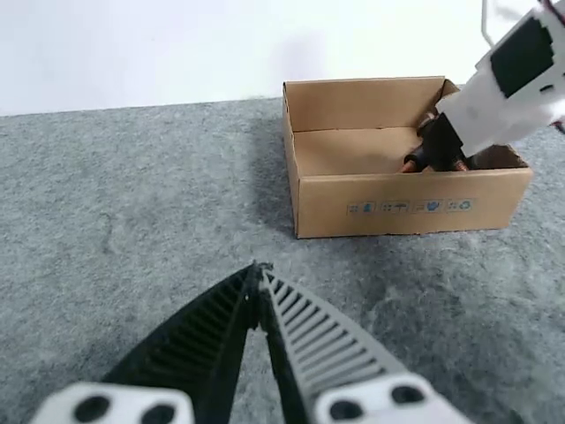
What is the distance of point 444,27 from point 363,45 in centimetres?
8.8

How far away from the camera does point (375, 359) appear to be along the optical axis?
0.276 feet

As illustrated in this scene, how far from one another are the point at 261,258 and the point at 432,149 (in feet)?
0.47

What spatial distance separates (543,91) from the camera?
194 millimetres

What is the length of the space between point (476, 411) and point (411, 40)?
1.220 feet

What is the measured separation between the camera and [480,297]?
0.796 ft

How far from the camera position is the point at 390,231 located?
0.28m

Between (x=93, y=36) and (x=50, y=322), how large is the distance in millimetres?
291

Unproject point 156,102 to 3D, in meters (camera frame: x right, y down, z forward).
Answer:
(-0.141, -0.123, 0.442)

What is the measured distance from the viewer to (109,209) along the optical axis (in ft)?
1.02

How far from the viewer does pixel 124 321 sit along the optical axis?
235 millimetres

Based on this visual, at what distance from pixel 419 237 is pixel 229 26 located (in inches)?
11.08

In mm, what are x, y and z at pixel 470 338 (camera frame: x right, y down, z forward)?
(104, 70, 222)

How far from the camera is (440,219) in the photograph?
0.900 feet

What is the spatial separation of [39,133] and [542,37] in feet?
1.39

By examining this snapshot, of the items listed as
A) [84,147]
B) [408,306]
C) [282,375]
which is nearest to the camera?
[282,375]

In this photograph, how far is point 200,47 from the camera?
16.23 inches

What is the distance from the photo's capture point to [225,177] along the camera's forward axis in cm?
33.9

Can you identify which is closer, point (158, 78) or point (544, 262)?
point (544, 262)

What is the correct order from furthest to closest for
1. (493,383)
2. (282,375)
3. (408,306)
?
1. (408,306)
2. (493,383)
3. (282,375)

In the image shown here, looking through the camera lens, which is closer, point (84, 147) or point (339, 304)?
point (339, 304)

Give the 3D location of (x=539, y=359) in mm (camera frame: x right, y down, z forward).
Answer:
(136, 78, 212)

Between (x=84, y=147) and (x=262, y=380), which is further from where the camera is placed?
(x=84, y=147)
